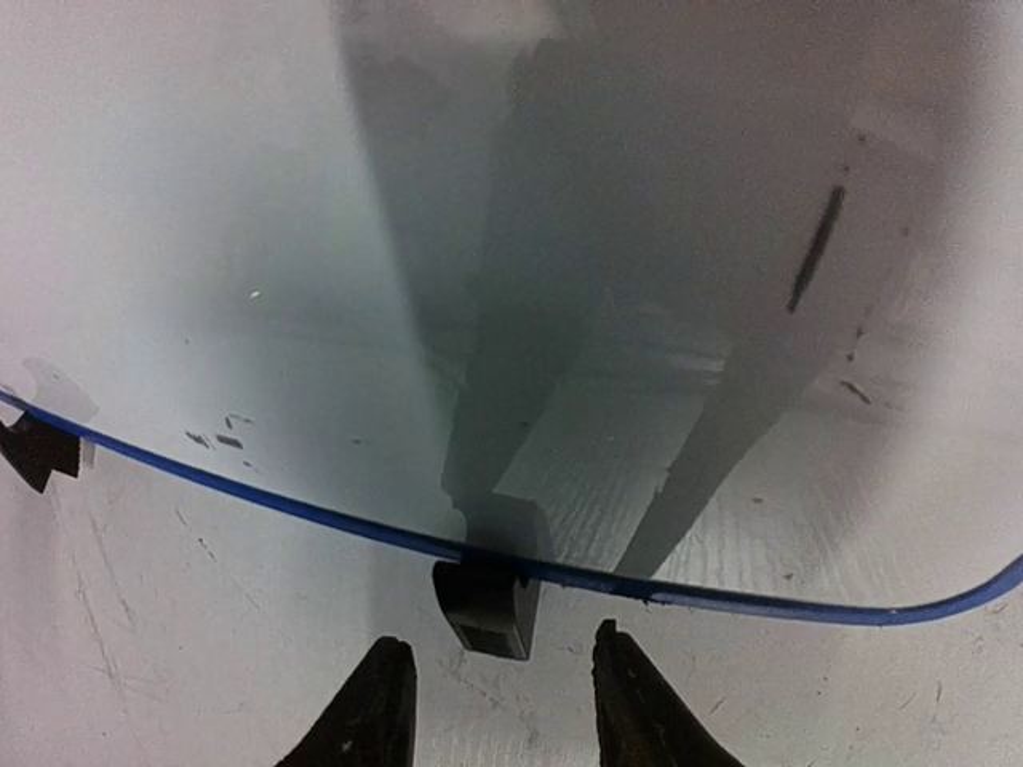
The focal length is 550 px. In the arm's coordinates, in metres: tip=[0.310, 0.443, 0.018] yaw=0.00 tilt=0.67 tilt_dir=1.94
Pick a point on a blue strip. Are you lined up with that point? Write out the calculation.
Blue strip: at (456, 550)
Spot straight below the gripper: (533, 633)
Gap right in the image ≈ -0.008 m
Gap up in the image ≈ 0.022 m
Image right, in the arm's axes = (cos(yaw), sin(yaw)) = (cos(0.00), sin(0.00)) = (1.000, 0.000)
Image up, in the arm's axes = (-sin(yaw), cos(yaw)) = (0.000, 1.000)
Move = gap right × image right + gap up × image up = -0.008 × (1.000, 0.000) + 0.022 × (0.000, 1.000) = (-0.008, 0.022) m
New position = tip + move = (0.310, 0.443) + (-0.008, 0.022) = (0.302, 0.465) m
Length of the move = √((-0.008)² + 0.022²) = 0.023 m
Lined up (within 0.02 m)? 0.023 ≥ 0.02, so no
